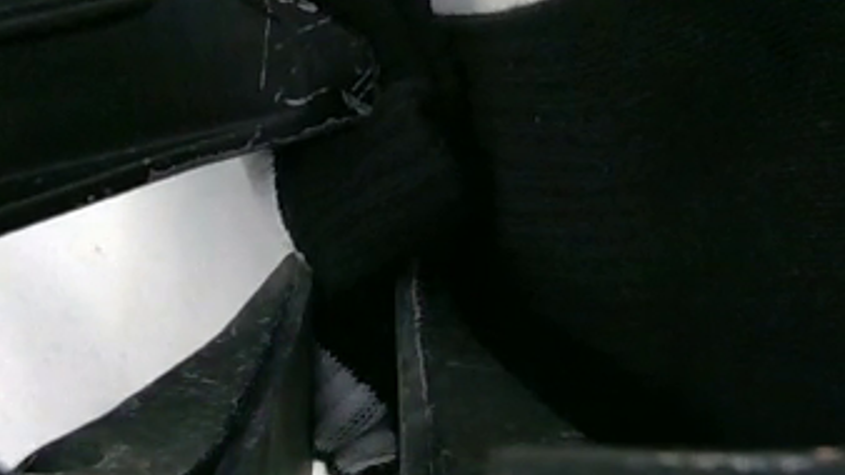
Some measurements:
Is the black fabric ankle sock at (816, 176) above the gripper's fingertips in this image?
yes

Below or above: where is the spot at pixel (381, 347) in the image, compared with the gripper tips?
below

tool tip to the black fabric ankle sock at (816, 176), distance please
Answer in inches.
2.6

